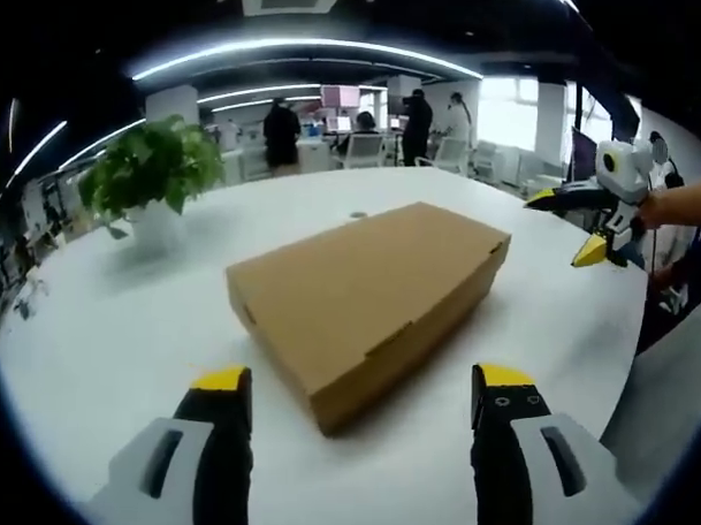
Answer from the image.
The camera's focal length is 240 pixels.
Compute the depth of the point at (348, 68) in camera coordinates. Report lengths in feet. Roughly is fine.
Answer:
15 ft.
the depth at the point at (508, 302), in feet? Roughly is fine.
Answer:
1 ft.
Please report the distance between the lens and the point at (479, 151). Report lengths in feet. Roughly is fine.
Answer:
13 ft.
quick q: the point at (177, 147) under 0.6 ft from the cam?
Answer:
Nope.
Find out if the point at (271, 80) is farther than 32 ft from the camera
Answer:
Nope.
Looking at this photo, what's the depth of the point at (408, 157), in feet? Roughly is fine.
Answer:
10 ft.
